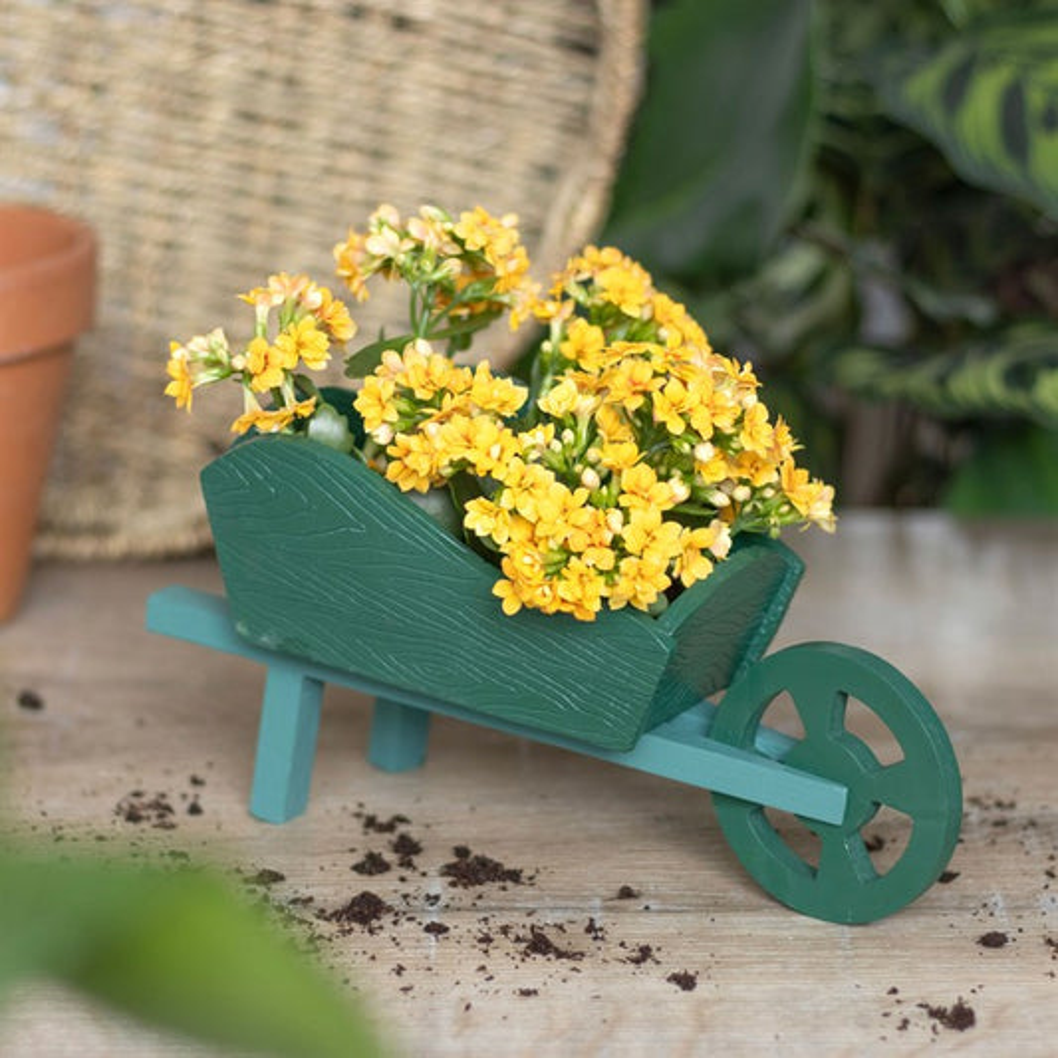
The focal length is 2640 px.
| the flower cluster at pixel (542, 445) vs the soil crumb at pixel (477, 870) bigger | the flower cluster |
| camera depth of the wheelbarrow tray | 89 cm |
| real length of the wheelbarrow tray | 18 cm |
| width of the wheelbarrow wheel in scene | 9 cm |
